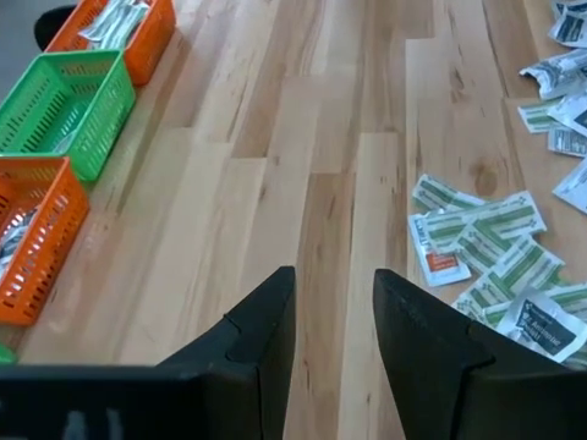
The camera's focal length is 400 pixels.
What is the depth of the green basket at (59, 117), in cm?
42.8
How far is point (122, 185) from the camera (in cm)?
39.6
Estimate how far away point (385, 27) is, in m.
0.46
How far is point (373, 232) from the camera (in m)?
0.32
